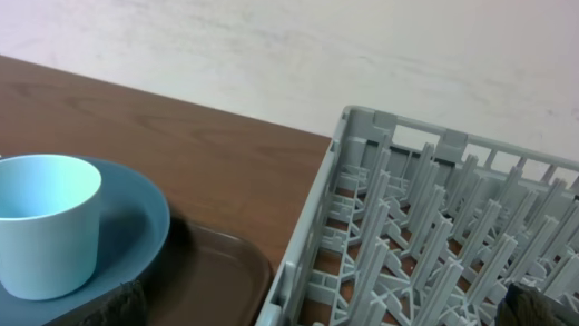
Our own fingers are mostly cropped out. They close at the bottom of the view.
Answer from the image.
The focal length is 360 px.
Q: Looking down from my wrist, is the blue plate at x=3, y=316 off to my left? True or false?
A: True
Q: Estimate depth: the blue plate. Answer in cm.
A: Maybe 23.9 centimeters.
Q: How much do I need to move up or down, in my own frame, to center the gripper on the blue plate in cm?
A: That's 11.0 centimeters down, gripper frame.
